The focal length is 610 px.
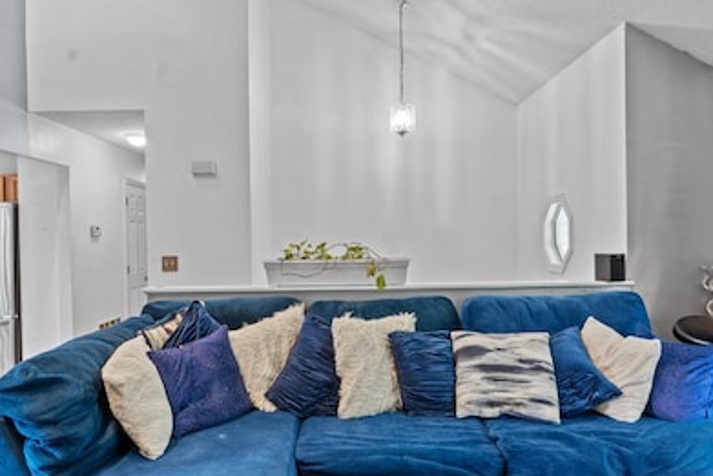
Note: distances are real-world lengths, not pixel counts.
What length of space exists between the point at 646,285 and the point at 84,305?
173 inches

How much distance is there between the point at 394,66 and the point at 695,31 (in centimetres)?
298

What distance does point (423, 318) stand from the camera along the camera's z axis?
300 cm

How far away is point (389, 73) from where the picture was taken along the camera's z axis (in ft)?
18.9

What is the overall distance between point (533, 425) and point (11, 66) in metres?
4.01

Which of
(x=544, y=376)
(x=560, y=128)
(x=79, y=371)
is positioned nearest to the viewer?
(x=79, y=371)

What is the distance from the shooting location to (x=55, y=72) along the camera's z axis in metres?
4.34

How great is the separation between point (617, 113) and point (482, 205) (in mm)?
2338

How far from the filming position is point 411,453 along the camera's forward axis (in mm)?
2290

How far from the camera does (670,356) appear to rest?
2.61 m

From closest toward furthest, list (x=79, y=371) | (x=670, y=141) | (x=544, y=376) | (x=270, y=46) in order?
(x=79, y=371)
(x=544, y=376)
(x=670, y=141)
(x=270, y=46)

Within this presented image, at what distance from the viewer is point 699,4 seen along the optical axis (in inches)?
116

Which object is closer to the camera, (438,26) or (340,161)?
(438,26)

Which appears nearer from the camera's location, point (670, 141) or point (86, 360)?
point (86, 360)

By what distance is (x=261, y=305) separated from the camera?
302cm

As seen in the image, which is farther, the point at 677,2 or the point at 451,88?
the point at 451,88

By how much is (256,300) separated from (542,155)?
2.99m

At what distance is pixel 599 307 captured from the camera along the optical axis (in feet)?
9.93

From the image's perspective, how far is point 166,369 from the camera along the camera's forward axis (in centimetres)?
238

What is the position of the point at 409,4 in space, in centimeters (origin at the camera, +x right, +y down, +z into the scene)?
(40, -176, 463)

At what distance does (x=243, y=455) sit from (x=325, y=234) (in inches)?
145

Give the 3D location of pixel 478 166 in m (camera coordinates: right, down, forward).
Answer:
(1.16, -0.67, 5.80)

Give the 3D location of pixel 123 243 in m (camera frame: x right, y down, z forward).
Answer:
(-2.30, 0.05, 6.02)
